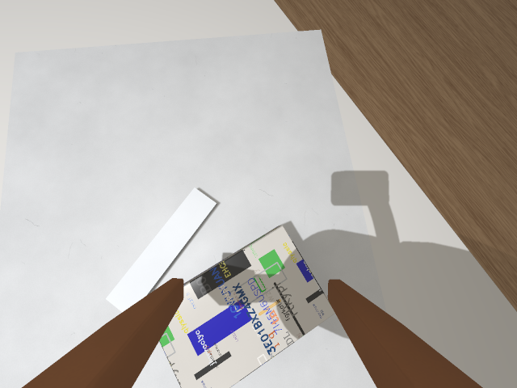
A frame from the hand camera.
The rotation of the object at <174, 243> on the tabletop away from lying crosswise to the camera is 55°.
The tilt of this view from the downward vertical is 11°.
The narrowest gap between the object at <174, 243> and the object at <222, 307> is 1.0 centimeters.
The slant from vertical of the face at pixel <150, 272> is 90°.
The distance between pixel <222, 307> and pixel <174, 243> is 7.1 centimeters.
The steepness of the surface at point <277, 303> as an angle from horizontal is 0°.
